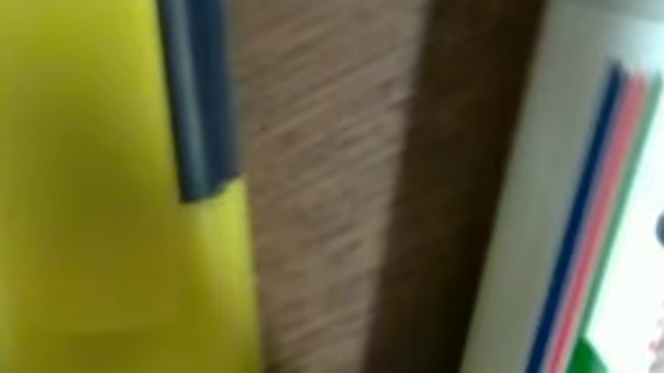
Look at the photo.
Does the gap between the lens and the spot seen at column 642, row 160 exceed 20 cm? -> No
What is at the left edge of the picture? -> It is a blurry yellow object with a dark blue or black strip on it, but I can't tell exactly what it is.
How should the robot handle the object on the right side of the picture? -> Since it is unclear what it is or how firm it is, get a sharper view first, then grip it gently across its sides.
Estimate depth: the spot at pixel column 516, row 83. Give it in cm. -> 7.8
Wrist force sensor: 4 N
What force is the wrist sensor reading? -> The wrist force sensor reads 4 N.
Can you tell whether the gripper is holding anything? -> No, the view is too close and blurry to make out the gripper or whether it is holding anything.
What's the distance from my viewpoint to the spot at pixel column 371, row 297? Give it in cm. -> 8.7
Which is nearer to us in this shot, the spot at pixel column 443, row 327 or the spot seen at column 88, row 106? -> spot seen at column 88, row 106
